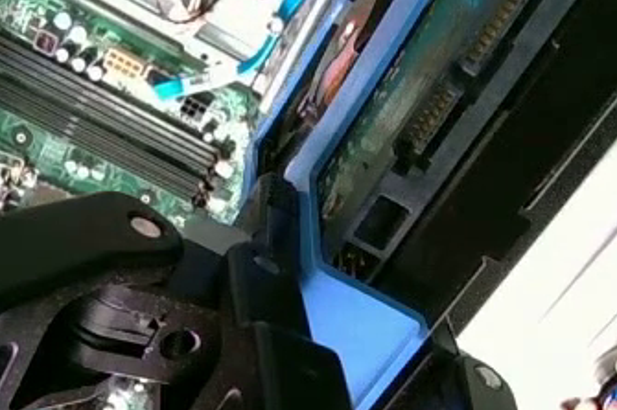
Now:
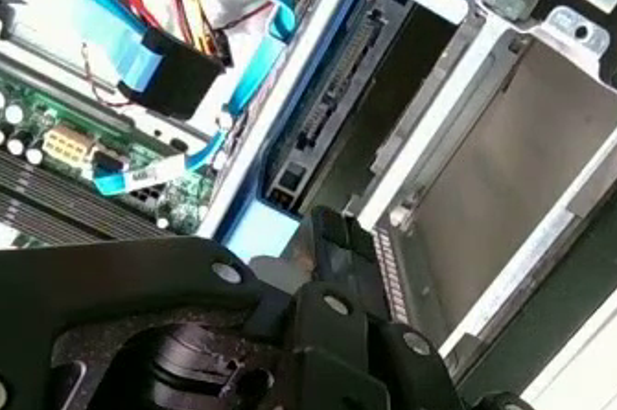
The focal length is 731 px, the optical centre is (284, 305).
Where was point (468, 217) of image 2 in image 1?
hidden
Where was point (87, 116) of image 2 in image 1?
[142, 39]
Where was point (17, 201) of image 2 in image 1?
[76, 117]
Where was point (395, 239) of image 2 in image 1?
hidden
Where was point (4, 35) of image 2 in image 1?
out of view
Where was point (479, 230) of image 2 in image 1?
hidden
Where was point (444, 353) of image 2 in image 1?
hidden
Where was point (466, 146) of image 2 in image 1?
hidden
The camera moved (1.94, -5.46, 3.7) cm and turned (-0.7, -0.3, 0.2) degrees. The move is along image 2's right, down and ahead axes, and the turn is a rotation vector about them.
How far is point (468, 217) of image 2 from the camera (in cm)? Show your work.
Match in image 1: hidden, so can't triangulate
Depth ≈ 30.4 cm
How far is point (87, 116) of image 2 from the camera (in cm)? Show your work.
Match in image 1: (142, 39)
Lens distortion: small
Corrected for the turn = (142, 39) rotated by (0.7, 0.3, -0.2) degrees = (144, 30)
Shift in y = 30 − 116 = -86 px
Pixels from centre = 30 − 305 = -275 px
Depth = (focal length × move down − pixels from centre × move ahead) / shift = (731 × (-5.46) − (-275) × 3.7) / (-86) = (-3991.26 − (-1017.5)) / (-86) = -2973.76 / (-86) = 34.6 cm
